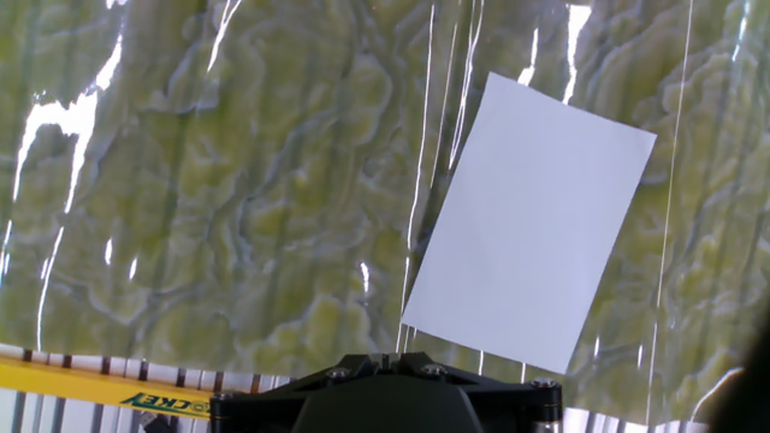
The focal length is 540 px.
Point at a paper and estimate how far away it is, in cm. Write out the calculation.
Position in the image: (551, 164)
Opposite edges: (485, 350), (572, 108)
Span in pixels = sqrt((572 - 485)**2 + (350 - 108)**2) = 257 px
Real span ~ 29.7 cm
Distance = focal length * real span / span in pixels = 540 * 29.7 / 257 = 62.4 cm
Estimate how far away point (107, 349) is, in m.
0.588
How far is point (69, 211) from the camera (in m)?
0.569
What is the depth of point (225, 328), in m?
0.600
